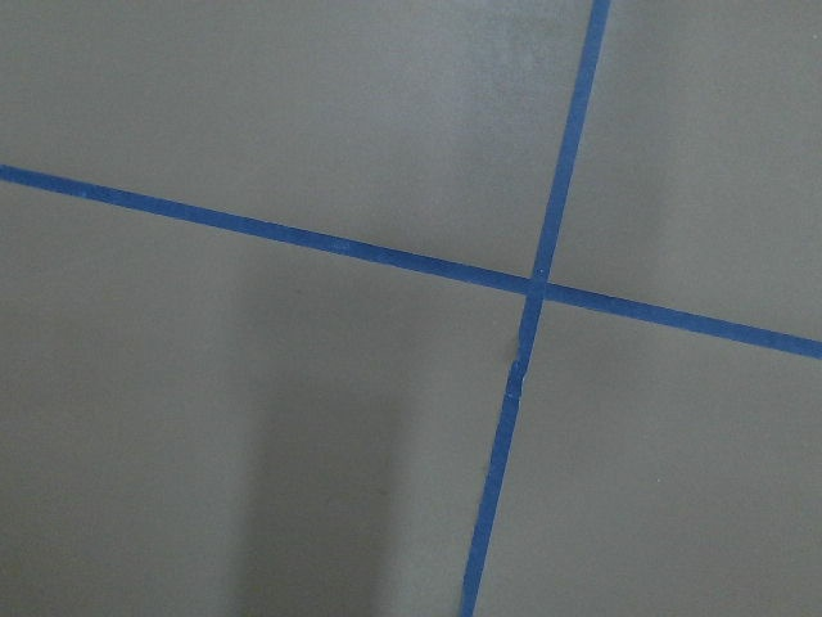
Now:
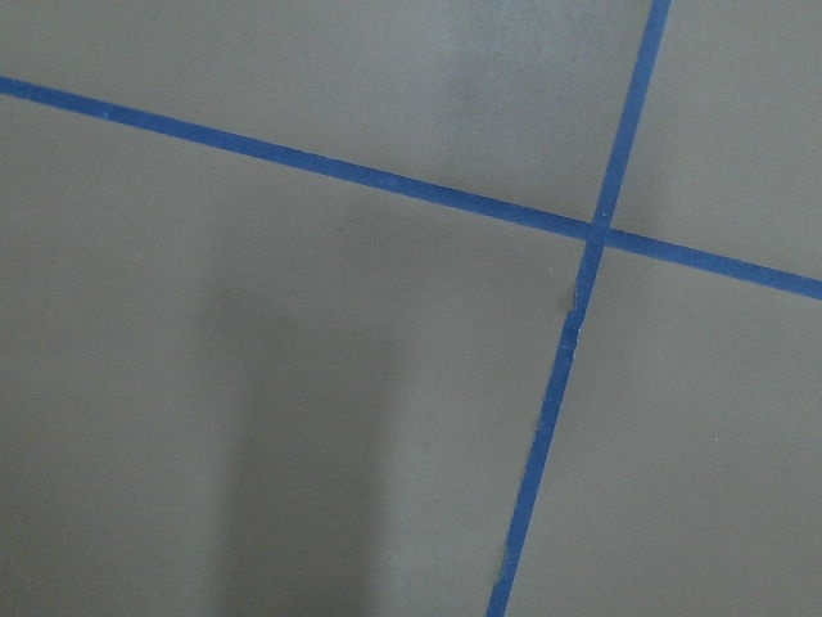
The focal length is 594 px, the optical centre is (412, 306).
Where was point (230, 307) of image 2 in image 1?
[199, 367]
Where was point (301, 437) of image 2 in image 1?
[267, 487]
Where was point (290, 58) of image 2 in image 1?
[250, 137]
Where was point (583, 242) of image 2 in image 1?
[524, 296]
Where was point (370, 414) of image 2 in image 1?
[331, 464]
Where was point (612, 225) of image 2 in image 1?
[549, 280]
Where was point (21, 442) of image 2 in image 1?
[9, 499]
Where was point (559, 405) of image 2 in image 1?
[508, 450]
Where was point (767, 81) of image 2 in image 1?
[687, 142]
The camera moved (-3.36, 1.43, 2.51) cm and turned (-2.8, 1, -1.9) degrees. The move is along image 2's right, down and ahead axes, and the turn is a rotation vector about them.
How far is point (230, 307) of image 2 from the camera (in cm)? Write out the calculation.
In image 1: (199, 367)
Lens distortion: small
Corrected for the turn = (199, 367) rotated by (2.8, -1, 1.9) degrees = (187, 331)
Disparity in x = 187 - 230 = -43 px
Pixels from centre = 187 - 412 = -225 px
Depth = (focal length * move right - pixels from centre * move ahead) / disparity = (594 * (-3.36) - (-225) * 2.51) / (-43) = (-1995.84 - (-564.75)) / (-43) = -1431.09 / (-43) = 33.3 cm
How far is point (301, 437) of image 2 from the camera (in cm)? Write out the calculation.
In image 1: (267, 487)
Lens distortion: small
Corrected for the turn = (267, 487) rotated by (2.8, -1, 1.9) degrees = (253, 451)
Disparity in x = 253 - 301 = -48 px
Pixels from centre = 253 - 412 = -159 px
Depth = (focal length * move right - pixels from centre * move ahead) / disparity = (594 * (-3.36) - (-159) * 2.51) / (-48) = (-1995.84 - (-399.09)) / (-48) = -1596.75 / (-48) = 33.3 cm
